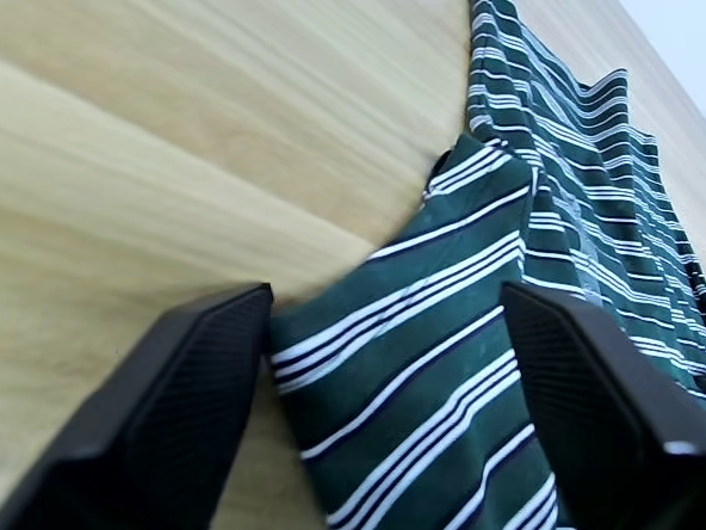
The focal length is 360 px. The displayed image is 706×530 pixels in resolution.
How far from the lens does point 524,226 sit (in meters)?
0.159

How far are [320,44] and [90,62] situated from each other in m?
0.082

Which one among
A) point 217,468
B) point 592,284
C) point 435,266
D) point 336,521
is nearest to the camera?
point 217,468

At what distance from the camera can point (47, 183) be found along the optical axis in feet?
0.261

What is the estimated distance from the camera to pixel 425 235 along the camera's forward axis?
0.136 m

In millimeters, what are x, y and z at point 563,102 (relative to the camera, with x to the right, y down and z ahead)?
(152, -117, 264)

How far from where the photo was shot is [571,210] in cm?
21.2

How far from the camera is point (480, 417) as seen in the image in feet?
0.367

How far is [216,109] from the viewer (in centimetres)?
11.0

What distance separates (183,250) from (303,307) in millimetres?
34

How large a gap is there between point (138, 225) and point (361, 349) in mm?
67

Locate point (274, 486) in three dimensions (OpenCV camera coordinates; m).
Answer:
(-0.019, 0.054, 0.087)

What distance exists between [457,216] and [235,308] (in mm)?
97

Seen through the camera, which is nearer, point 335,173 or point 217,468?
point 217,468

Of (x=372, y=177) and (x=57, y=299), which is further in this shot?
(x=372, y=177)

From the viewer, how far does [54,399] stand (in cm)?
7.0

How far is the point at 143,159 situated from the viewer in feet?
0.305

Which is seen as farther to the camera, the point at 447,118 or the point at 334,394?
the point at 447,118

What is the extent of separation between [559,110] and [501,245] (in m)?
0.172

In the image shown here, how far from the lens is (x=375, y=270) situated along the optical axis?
0.121m

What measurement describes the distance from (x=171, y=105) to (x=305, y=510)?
0.369 feet

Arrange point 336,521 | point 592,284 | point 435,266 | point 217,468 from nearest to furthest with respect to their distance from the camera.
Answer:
point 217,468 → point 336,521 → point 435,266 → point 592,284

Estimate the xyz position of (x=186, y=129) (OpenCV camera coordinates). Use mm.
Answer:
(-46, -37, 102)
